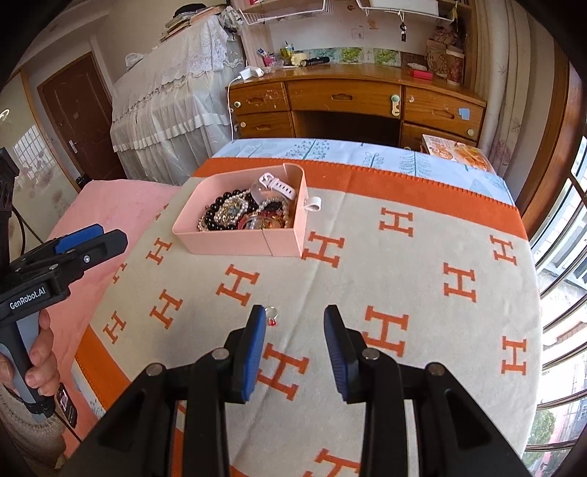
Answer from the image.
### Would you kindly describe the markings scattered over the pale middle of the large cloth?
Orange H-like shapes

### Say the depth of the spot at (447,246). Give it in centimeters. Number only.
23.8

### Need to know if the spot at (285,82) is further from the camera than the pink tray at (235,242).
Yes

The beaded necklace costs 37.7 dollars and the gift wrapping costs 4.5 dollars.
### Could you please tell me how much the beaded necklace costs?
The beaded necklace costs 37.7 dollars.

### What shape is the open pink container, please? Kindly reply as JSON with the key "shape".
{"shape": "rectangular"}

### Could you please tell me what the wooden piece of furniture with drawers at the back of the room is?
It is a wooden desk.

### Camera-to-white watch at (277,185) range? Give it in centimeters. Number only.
27.4

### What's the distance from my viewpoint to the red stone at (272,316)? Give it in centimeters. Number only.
22.7

